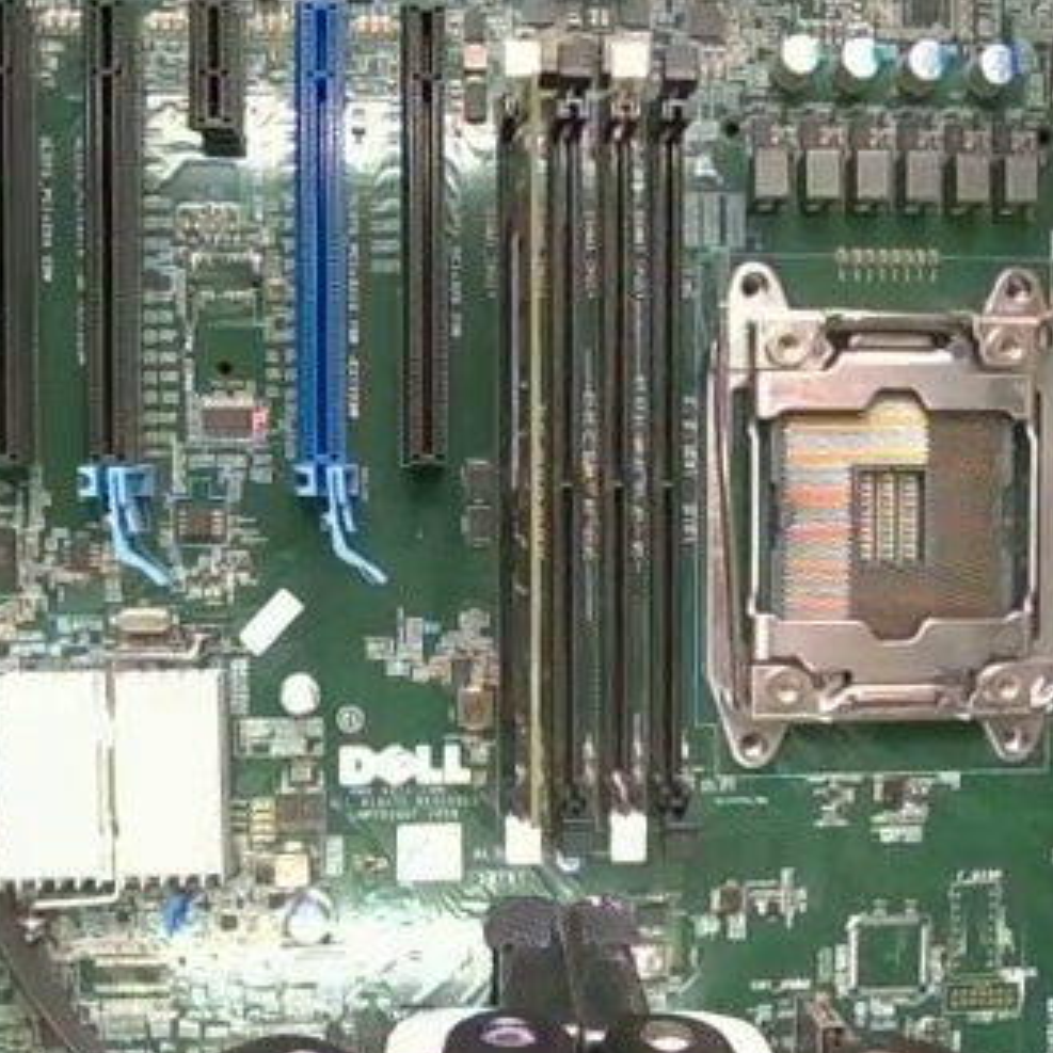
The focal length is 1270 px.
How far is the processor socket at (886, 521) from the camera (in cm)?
26.1
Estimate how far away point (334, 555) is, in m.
0.254
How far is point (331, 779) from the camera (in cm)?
25.5
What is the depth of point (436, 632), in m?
0.256
